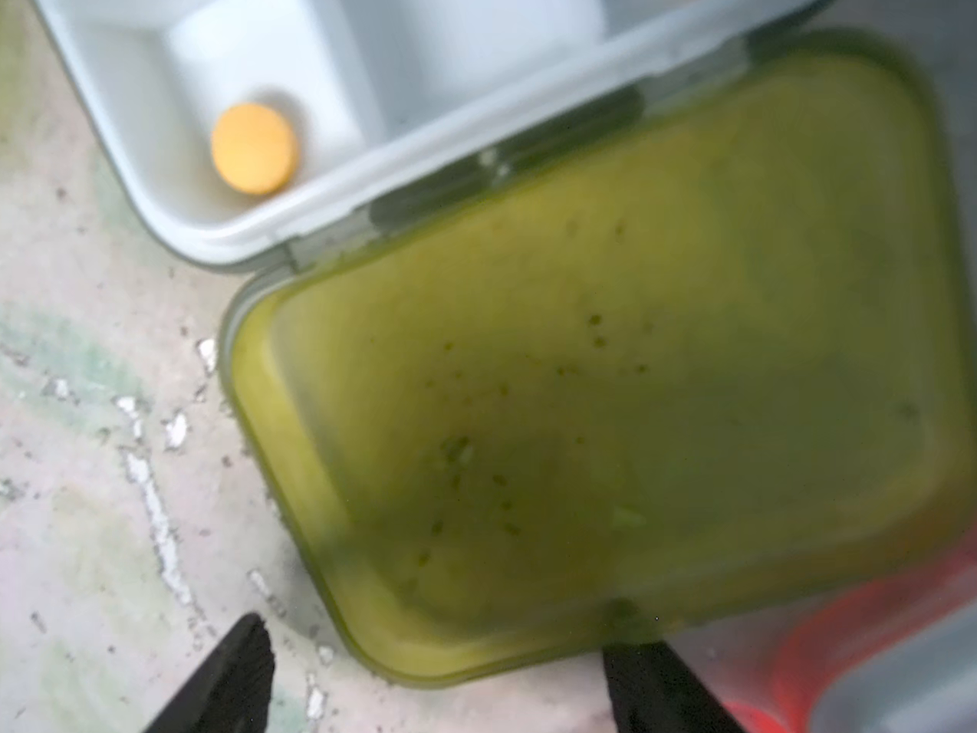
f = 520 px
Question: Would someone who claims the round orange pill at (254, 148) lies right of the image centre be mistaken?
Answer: Yes

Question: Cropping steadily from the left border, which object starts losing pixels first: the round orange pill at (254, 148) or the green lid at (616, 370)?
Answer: The round orange pill

